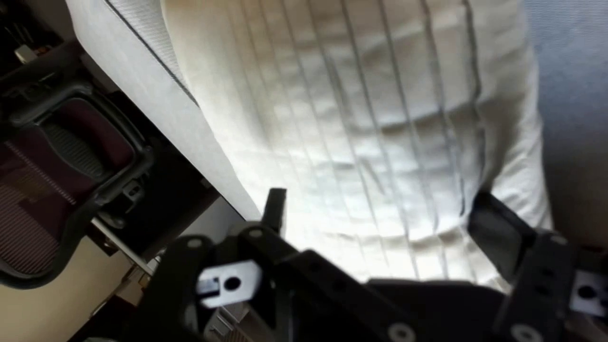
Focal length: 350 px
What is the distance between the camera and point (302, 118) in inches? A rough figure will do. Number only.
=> 7
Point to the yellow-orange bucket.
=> no yellow-orange bucket in this image
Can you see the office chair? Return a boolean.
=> true
